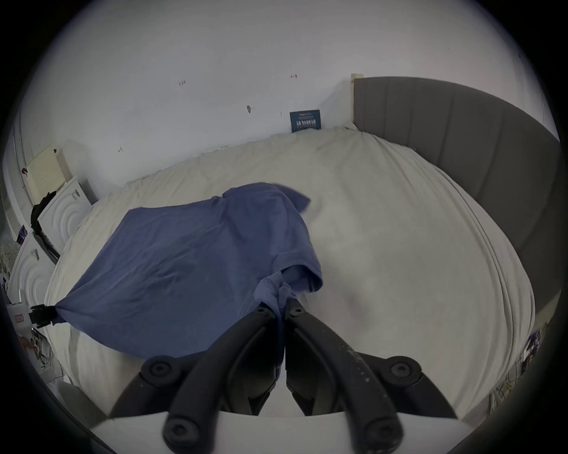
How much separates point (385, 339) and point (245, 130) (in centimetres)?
104.5

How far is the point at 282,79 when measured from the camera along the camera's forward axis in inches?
26.37

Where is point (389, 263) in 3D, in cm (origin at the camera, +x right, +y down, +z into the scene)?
(15.3, 5.3, 20.9)

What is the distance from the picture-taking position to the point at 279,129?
871 millimetres

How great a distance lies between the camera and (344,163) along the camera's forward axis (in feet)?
1.41

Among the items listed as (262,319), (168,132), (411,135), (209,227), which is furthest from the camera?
(168,132)

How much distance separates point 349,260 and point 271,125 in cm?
90.4

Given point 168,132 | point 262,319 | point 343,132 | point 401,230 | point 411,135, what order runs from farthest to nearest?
point 168,132
point 343,132
point 411,135
point 401,230
point 262,319

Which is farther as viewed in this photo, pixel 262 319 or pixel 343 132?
pixel 343 132

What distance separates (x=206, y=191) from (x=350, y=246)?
39.8 cm

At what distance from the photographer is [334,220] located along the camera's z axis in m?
0.29

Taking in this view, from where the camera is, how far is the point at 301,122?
85.1 cm

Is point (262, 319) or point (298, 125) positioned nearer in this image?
point (262, 319)

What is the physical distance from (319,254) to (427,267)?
173 millimetres

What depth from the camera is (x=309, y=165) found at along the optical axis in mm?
450

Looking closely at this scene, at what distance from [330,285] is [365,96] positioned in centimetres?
84.9

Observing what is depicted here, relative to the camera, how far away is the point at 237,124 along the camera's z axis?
2.688ft

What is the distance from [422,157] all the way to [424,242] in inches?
13.41

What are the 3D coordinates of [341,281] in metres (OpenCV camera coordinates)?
(0.077, 0.072, 0.210)

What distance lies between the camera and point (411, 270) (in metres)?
0.19

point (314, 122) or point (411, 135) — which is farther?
point (314, 122)

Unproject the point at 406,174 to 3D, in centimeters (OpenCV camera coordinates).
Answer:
(30.9, -13.4, 33.7)

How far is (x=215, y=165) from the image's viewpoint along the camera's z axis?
1.939 feet
